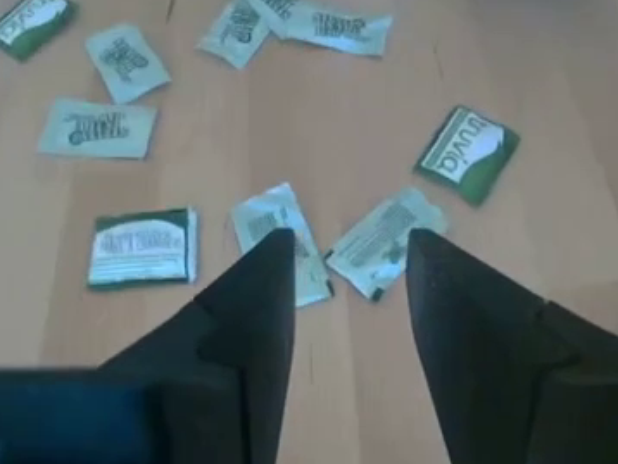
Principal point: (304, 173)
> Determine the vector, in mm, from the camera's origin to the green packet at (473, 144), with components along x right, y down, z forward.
[92, -14, 304]
